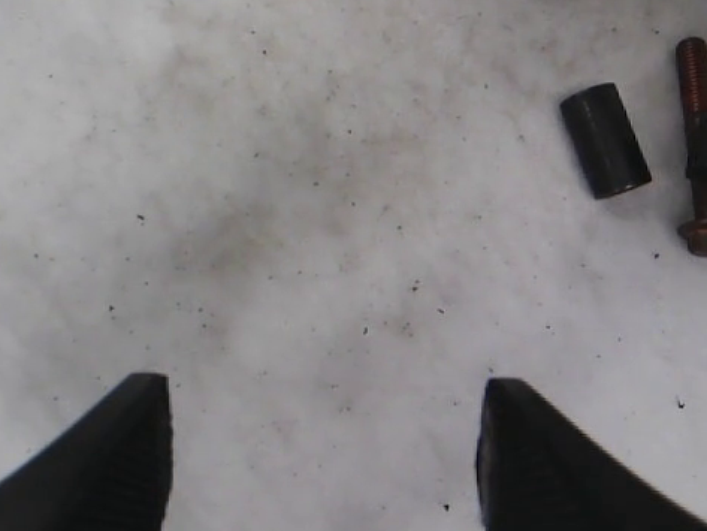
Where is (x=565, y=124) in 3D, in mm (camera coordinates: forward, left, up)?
(244, -69, 46)

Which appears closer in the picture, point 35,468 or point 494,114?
point 35,468

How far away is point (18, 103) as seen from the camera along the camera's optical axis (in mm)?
207

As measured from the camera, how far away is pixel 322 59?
0.229m

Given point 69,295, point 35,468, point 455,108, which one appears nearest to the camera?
point 35,468

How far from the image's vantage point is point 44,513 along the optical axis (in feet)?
0.250

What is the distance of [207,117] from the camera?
21.9 centimetres

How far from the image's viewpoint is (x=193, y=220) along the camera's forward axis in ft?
0.702

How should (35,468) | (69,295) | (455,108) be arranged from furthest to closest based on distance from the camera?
(455,108) → (69,295) → (35,468)

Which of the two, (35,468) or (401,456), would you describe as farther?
(401,456)

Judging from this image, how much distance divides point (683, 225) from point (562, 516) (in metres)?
0.178

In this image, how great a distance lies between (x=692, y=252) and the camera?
245 millimetres

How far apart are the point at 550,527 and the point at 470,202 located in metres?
0.149

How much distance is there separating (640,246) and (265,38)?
0.137 meters

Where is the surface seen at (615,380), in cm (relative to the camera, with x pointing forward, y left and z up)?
(23.7, -8.1, -3.5)

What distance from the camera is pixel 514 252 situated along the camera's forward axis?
0.771ft

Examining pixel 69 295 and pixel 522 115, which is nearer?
pixel 69 295

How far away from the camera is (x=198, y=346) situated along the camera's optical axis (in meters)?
0.210

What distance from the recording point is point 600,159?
0.763 ft

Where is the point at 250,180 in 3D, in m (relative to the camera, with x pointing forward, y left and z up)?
(0.219, 0.031, 0.026)

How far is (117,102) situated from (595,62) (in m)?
0.157

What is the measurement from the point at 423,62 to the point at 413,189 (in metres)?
0.043
